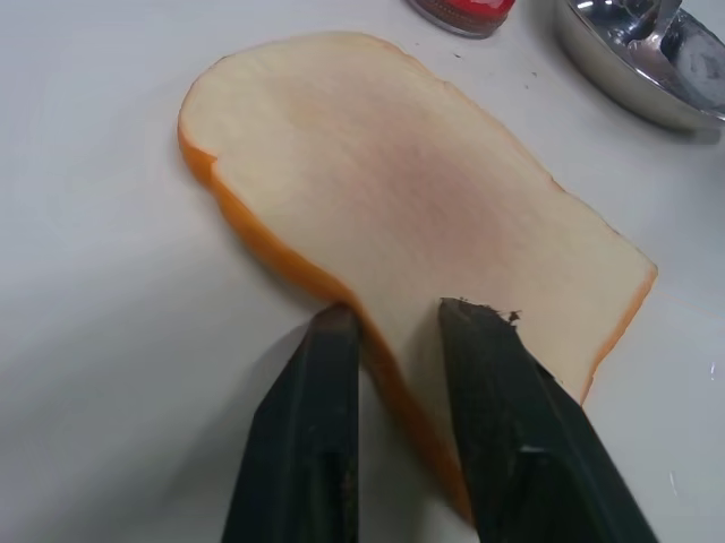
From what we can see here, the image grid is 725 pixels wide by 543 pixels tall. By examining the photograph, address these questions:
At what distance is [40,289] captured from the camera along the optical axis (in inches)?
3.49

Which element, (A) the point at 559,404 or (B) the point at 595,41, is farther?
(B) the point at 595,41

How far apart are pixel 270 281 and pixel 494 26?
0.180 meters

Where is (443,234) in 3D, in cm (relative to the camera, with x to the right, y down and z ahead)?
(2.1, -1.1, 11.7)

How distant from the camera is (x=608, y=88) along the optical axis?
8.85 inches

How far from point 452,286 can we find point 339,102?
6.2 cm

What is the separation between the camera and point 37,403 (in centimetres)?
7.9

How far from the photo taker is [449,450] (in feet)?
0.288

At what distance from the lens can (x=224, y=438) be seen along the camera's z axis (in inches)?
3.40

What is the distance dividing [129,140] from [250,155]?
32mm

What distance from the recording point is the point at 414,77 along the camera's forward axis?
150 millimetres

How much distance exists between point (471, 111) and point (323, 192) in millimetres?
74

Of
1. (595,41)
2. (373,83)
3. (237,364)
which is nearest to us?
(237,364)

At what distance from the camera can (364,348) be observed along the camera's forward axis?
0.099m

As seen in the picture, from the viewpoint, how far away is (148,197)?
4.14 inches

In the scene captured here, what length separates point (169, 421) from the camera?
85 millimetres

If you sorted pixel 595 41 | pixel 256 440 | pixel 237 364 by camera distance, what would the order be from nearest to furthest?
pixel 256 440 → pixel 237 364 → pixel 595 41

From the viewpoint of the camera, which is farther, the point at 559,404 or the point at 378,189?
the point at 378,189

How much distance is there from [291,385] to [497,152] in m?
0.109

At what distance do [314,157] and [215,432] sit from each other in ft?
0.222

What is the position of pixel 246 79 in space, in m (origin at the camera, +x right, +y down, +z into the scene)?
(-0.031, -0.053, 0.119)

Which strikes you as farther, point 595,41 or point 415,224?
point 595,41

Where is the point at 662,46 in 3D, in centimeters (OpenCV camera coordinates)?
(19.0, -14.7, 28.0)
